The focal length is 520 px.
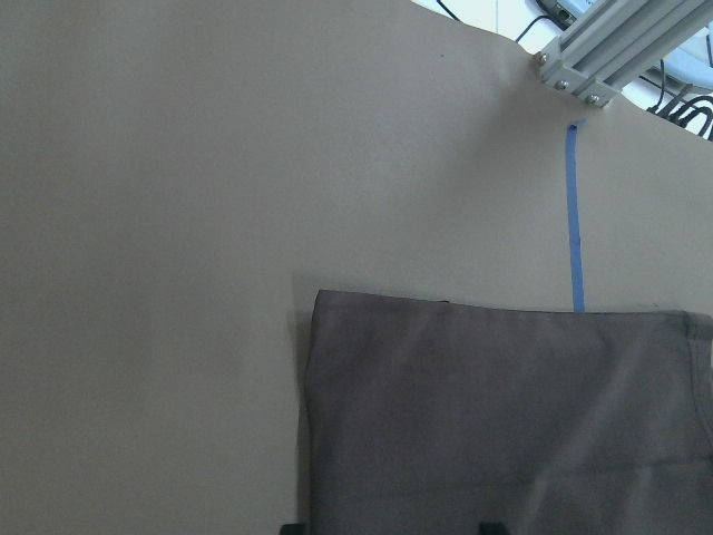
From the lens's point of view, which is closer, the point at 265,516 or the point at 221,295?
the point at 265,516

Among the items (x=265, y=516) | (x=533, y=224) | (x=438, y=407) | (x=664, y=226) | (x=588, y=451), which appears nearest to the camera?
(x=265, y=516)

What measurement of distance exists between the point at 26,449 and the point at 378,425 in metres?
0.161

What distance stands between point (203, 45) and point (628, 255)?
339 mm

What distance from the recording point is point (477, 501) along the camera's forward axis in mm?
285

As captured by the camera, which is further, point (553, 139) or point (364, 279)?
point (553, 139)

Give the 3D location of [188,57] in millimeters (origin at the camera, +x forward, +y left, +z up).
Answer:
(304, 99, 125)

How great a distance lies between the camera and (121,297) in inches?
9.78

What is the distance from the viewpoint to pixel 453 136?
36.8 cm

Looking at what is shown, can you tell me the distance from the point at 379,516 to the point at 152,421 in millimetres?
121

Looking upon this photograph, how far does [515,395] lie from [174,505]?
0.657 feet

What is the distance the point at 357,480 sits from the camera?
261 mm

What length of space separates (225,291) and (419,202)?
140 mm

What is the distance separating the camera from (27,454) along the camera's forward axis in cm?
21.4

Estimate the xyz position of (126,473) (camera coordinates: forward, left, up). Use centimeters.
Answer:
(22.6, 10.1, -8.8)

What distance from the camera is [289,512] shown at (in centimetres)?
24.6

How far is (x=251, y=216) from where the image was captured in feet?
0.944

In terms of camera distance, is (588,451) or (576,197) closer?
(588,451)

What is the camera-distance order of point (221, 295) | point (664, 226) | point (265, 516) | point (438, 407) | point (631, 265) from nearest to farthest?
point (265, 516), point (221, 295), point (438, 407), point (631, 265), point (664, 226)

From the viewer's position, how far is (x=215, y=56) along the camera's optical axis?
31.2 cm

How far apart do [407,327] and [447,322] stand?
0.094ft

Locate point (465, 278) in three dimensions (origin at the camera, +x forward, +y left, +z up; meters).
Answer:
(0.332, -0.069, -0.005)

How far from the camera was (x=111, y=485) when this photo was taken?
222 millimetres
